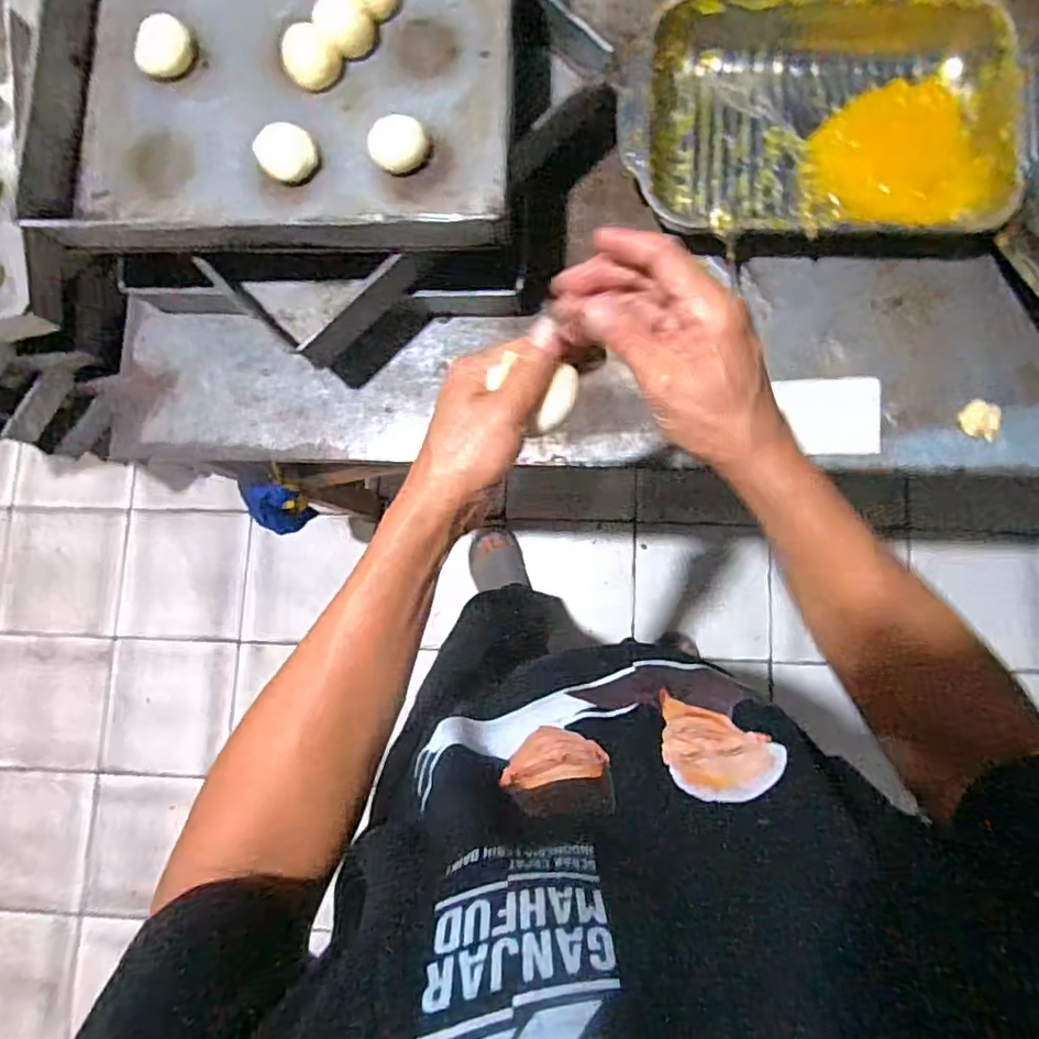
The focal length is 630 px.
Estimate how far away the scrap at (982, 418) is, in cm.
68.7
